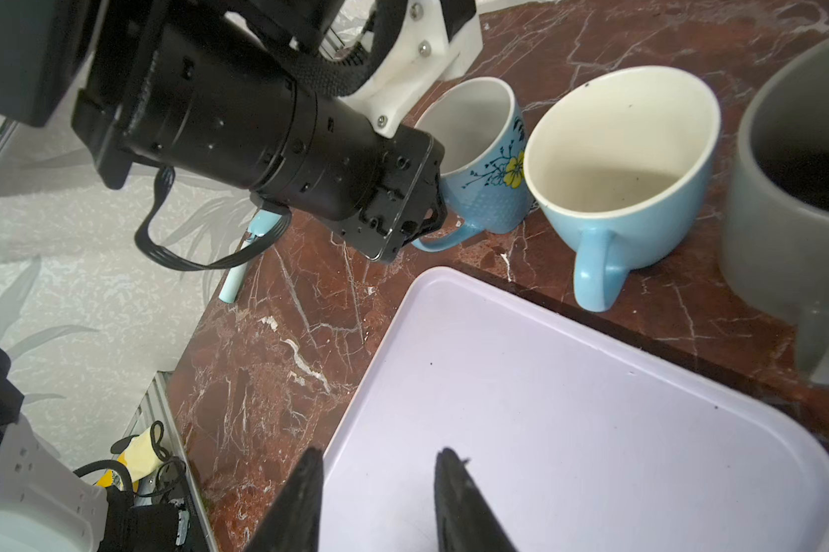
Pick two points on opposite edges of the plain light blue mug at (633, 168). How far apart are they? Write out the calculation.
Real size ≈ 10.2 cm
Endpoints: (595, 78), (669, 253)
Apparent size = √((669 - 595)² + (253 - 78)²) = 190 px
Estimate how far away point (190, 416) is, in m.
0.548
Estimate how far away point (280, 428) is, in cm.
40.6
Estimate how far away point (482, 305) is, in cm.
29.4
